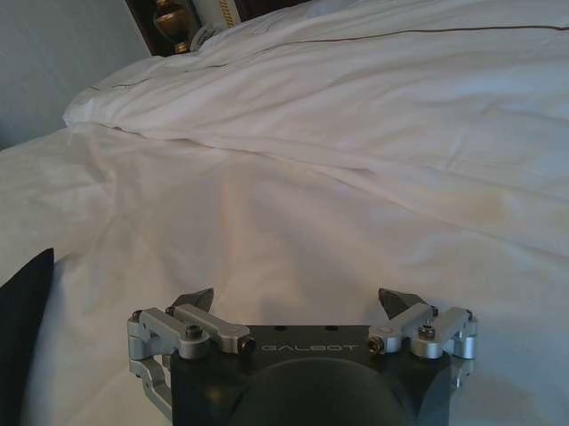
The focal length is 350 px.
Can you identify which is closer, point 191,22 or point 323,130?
point 323,130

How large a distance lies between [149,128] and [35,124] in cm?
292.2

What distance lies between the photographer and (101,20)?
295.9 centimetres

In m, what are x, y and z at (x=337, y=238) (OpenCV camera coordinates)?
(0.042, 0.016, 0.258)

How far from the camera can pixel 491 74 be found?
0.262 m

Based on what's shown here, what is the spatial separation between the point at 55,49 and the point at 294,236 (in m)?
3.444

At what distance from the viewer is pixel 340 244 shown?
0.252 meters

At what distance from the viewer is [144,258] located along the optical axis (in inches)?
12.21

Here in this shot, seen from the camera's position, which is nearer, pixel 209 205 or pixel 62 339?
pixel 62 339

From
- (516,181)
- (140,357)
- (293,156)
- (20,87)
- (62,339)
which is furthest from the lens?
(20,87)

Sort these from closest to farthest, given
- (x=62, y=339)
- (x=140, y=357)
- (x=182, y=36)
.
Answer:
(x=140, y=357), (x=62, y=339), (x=182, y=36)

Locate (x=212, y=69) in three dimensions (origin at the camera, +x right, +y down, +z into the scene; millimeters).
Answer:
(-114, -250, 590)

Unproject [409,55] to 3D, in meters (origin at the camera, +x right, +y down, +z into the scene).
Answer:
(0.125, -0.156, 0.335)

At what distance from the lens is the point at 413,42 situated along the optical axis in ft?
1.142

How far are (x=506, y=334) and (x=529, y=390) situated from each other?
0.027 metres

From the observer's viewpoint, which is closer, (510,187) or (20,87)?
(510,187)

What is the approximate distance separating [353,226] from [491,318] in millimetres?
109

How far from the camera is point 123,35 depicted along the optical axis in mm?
3074

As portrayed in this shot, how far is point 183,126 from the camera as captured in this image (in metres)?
0.556

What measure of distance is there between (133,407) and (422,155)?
0.248 metres

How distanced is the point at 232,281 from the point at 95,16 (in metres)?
3.535

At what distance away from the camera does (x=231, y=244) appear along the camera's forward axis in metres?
0.293

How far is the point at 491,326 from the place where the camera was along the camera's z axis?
17.8cm
